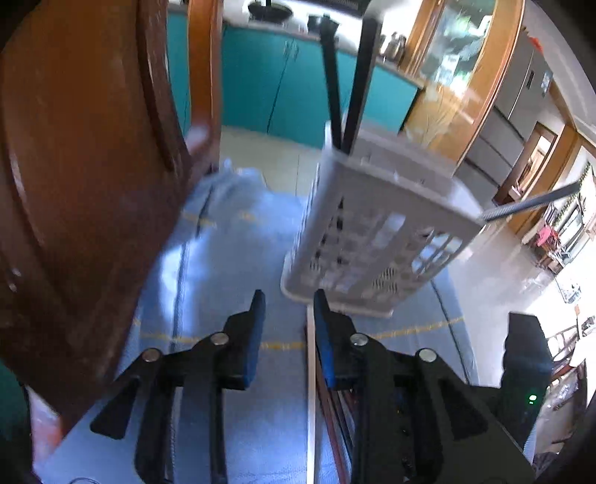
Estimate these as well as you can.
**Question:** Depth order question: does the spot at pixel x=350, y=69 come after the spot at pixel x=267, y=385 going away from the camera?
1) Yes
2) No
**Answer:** 1

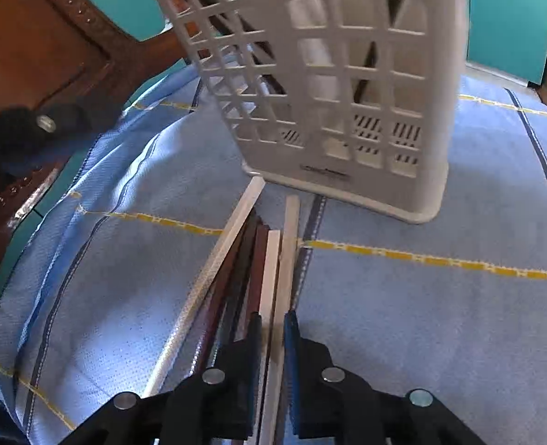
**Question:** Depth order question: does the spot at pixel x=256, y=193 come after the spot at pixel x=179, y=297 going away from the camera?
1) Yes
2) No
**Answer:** 1

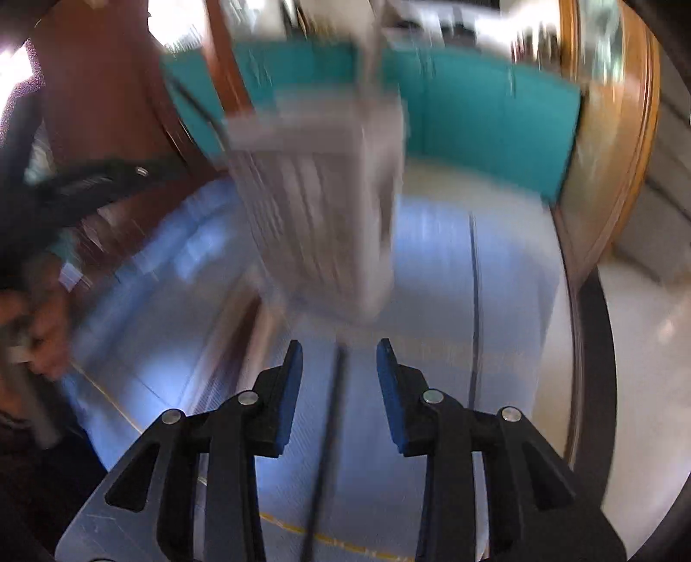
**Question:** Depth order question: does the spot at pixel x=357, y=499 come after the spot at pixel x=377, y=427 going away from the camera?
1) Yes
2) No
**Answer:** 2

